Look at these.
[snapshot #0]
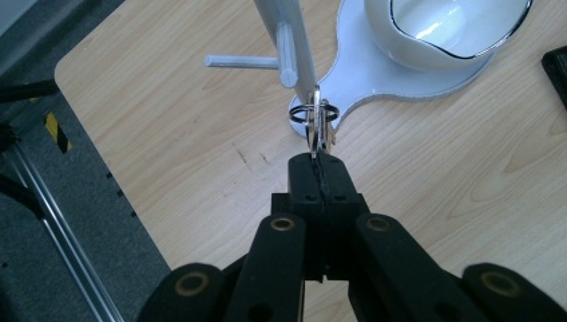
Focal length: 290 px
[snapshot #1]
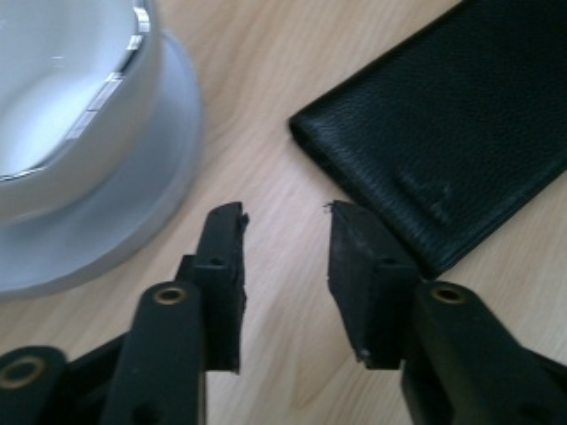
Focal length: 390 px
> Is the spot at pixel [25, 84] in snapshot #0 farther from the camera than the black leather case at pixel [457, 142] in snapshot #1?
yep
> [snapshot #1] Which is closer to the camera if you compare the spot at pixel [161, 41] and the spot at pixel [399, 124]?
the spot at pixel [161, 41]
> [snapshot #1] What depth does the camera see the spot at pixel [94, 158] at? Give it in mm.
124 mm
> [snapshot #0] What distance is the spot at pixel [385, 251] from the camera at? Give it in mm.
64 mm
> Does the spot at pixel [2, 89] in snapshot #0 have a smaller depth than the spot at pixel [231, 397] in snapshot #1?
nope
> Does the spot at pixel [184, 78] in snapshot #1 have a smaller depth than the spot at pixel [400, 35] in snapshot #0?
yep
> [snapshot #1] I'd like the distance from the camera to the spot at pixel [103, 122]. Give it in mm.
118 mm
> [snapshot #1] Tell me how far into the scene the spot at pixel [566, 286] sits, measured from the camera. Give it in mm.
165 mm
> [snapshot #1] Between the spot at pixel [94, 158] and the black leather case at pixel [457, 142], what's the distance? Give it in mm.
152 mm
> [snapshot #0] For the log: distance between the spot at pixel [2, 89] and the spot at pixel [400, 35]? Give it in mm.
1469 mm
